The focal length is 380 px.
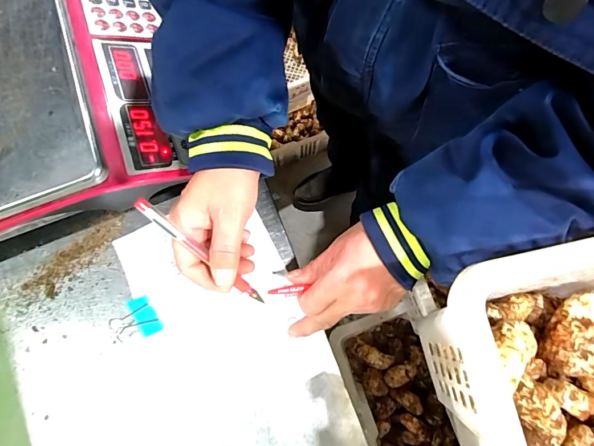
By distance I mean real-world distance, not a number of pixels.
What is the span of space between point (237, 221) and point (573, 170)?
0.738 ft

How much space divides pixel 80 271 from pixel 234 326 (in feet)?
0.566

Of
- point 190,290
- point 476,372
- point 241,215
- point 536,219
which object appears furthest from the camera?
point 190,290

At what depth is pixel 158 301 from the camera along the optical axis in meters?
0.377

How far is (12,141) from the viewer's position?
31.7cm

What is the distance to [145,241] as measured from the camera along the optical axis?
1.291 feet

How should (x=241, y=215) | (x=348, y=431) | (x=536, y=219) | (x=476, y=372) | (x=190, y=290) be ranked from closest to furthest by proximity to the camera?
(x=476, y=372), (x=536, y=219), (x=241, y=215), (x=348, y=431), (x=190, y=290)

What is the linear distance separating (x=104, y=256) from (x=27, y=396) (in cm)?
14.5

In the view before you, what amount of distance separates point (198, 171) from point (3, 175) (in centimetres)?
16.6

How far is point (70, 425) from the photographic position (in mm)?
349

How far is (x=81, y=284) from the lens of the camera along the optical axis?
1.274ft

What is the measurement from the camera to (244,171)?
29.5 cm

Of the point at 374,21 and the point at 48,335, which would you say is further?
the point at 48,335

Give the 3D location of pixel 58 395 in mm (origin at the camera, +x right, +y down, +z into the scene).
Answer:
(-226, 163, 359)

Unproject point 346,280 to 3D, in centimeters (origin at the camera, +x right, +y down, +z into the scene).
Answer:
(3.9, 4.4, 29.4)

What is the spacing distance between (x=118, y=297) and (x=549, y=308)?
1.254 feet

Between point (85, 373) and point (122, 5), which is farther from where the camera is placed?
point (122, 5)

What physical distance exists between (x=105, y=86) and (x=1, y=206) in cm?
14.2

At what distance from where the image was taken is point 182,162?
36.6cm

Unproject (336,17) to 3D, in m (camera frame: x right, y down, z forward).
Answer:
(0.035, -0.183, 0.334)

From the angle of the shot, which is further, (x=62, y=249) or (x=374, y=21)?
(x=62, y=249)

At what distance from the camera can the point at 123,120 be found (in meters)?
0.356

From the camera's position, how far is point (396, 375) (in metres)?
0.530
